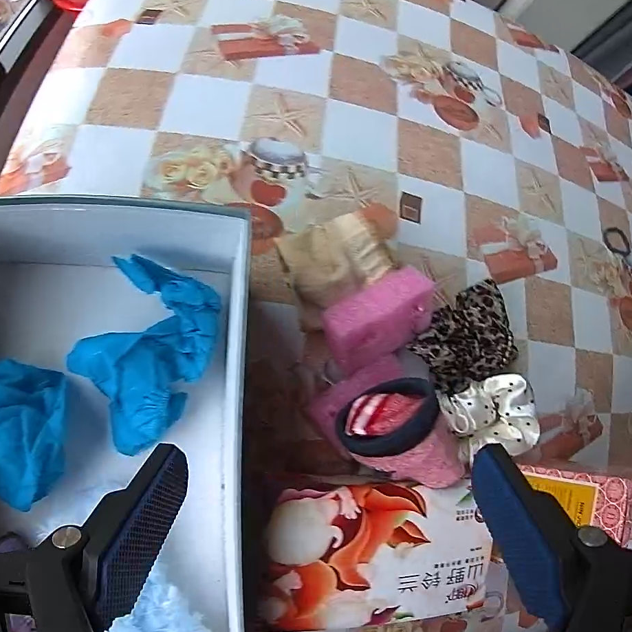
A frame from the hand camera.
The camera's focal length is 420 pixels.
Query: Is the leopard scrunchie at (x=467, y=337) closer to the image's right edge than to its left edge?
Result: yes
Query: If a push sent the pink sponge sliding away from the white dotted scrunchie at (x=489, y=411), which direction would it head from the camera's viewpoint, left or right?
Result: left
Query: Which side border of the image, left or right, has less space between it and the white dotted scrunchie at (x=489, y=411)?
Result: right
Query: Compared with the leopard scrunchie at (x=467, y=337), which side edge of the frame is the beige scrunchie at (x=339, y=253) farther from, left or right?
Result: right
